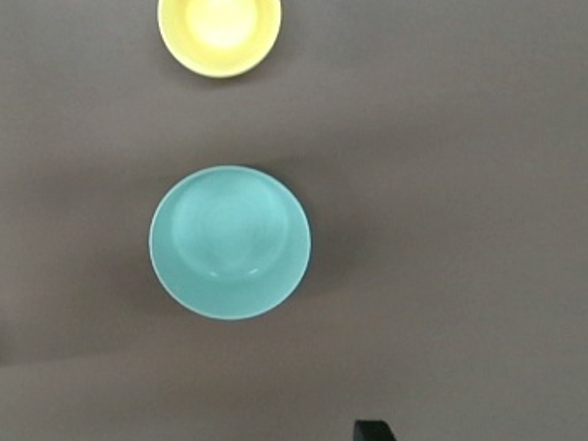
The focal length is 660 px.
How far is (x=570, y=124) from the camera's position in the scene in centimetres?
52.7

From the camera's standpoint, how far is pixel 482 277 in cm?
56.5

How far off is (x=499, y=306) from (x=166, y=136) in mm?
309

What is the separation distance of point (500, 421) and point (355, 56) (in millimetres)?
347

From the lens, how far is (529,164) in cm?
53.6

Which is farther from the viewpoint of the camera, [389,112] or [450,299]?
[450,299]

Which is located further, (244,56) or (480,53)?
(480,53)

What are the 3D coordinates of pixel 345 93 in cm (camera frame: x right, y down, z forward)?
(3.8, -9.7, 50.5)

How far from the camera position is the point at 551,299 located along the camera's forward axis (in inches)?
22.64

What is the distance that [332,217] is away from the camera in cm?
53.6

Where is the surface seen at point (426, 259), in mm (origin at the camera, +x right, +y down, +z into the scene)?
(106, 31, 555)

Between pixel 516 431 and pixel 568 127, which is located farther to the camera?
pixel 516 431

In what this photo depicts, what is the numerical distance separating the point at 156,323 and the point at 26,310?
11.1cm

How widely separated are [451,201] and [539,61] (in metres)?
0.123

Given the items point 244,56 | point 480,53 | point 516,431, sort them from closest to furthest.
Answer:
point 244,56
point 480,53
point 516,431

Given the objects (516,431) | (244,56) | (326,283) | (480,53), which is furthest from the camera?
(516,431)

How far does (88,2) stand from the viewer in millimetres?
461

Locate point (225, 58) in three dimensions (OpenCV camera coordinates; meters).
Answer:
(-0.049, -0.117, 0.465)

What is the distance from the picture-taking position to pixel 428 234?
549mm

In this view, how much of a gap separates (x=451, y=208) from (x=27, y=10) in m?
0.363

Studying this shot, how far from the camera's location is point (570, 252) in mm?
563

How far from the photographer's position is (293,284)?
51.9 centimetres

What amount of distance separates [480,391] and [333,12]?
13.67 inches
